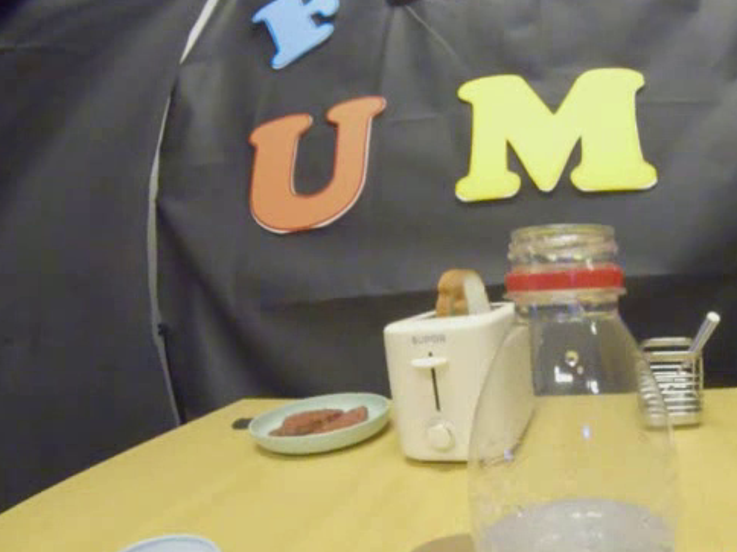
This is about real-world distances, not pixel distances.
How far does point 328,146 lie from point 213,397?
68.1cm

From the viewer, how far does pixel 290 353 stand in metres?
1.00

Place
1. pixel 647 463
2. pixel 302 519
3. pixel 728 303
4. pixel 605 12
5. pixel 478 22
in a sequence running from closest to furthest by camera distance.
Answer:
pixel 647 463 < pixel 302 519 < pixel 728 303 < pixel 605 12 < pixel 478 22

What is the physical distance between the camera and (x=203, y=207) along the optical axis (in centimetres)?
119.7

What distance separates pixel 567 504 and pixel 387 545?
27.7 centimetres

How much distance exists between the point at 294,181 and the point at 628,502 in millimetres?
1040

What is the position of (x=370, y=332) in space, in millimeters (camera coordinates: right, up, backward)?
(4, -115, -913)

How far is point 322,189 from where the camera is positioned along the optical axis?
3.370 ft

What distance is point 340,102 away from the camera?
3.457 feet

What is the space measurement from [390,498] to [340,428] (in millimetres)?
218

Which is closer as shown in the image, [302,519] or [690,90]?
[302,519]

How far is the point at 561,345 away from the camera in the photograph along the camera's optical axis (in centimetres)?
12.1

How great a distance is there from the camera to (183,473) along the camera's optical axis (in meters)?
0.58

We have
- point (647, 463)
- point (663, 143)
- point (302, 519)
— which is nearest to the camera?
point (647, 463)

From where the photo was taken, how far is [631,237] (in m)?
0.72

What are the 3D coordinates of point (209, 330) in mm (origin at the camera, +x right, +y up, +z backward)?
(-390, -122, -1155)

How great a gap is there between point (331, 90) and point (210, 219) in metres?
0.42

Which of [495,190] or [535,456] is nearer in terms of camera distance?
[535,456]

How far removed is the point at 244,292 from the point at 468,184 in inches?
21.15

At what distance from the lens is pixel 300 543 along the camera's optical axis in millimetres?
357

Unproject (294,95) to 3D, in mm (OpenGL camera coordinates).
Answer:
(-222, 492, -1130)

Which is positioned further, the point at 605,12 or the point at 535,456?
the point at 605,12

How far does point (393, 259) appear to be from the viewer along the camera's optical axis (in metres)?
0.91
